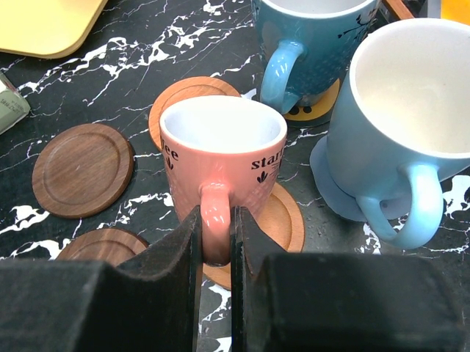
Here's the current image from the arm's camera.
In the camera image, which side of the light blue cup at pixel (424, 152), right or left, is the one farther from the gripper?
right
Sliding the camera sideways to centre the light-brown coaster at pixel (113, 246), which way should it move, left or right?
left
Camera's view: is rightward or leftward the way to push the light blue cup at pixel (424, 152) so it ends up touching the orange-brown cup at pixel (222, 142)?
leftward
